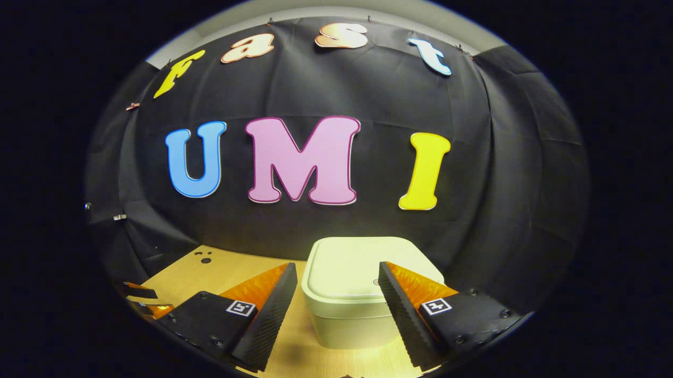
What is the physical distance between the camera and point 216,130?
438 mm

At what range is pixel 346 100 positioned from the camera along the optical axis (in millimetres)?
446

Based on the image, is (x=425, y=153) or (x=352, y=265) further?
(x=425, y=153)

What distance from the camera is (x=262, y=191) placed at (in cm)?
52.1

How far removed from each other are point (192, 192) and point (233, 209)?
0.641 feet

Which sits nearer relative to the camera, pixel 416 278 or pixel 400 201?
pixel 416 278

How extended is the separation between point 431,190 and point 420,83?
1.398 feet

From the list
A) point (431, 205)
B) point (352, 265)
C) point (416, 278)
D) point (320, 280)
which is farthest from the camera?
point (431, 205)

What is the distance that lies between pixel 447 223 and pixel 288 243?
2.107ft

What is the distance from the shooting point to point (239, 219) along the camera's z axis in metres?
0.569

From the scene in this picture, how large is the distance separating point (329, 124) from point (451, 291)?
49.3 centimetres

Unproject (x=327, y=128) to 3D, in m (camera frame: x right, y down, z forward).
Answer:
(-0.026, -0.200, 0.466)

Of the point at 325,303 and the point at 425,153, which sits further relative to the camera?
the point at 425,153

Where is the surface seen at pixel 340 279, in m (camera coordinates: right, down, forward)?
(0.006, 0.136, 0.198)

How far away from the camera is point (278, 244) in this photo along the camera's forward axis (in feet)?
2.056

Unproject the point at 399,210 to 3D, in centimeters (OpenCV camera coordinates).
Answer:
(21.4, 8.0, 55.0)

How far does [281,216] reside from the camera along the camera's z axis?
0.562m

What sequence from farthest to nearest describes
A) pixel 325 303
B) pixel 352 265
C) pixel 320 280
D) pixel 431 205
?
pixel 431 205 > pixel 352 265 > pixel 320 280 > pixel 325 303

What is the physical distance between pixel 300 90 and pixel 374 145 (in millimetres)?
299

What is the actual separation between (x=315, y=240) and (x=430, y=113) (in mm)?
646

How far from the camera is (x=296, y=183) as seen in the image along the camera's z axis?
1.689ft

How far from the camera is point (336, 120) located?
460 millimetres

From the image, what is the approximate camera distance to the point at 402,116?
1.494ft
